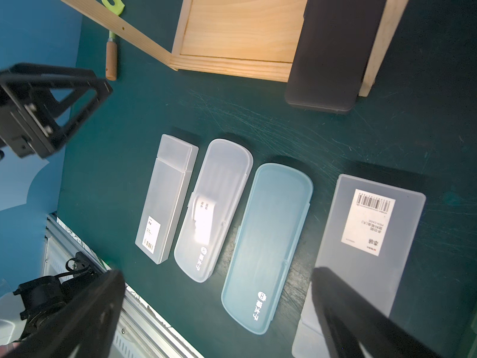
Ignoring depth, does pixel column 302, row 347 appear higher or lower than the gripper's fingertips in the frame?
lower
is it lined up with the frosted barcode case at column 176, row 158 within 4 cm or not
no
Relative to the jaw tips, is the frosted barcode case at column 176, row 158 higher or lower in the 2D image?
higher
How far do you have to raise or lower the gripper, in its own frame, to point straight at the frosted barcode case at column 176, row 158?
down: 5.3 cm
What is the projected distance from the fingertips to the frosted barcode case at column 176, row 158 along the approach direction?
26.1 cm
